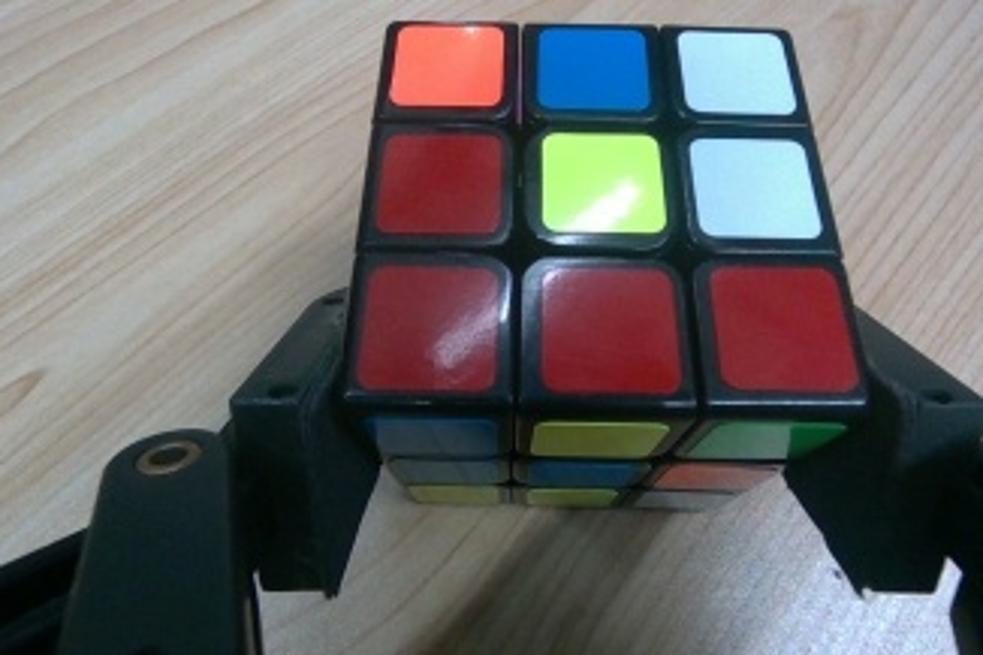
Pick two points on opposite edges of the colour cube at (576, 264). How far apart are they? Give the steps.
Real size ≈ 5.4 cm
Opposite edges: (357, 260), (842, 271)
Size in pixels = √((842 - 357)² + (271 - 260)²) = 485 px
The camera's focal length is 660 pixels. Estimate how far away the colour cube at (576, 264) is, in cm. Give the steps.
Distance from the camera = focal length · real size / size in pixels = 660 · 5.4 / 485 = 7.3 cm
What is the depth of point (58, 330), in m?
0.129
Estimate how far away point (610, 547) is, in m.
0.114
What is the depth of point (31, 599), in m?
0.061
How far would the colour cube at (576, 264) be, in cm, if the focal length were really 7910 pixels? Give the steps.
Distance from the camera = focal length · real size / size in pixels = 7910 · 5.4 / 485 = 88.1 cm
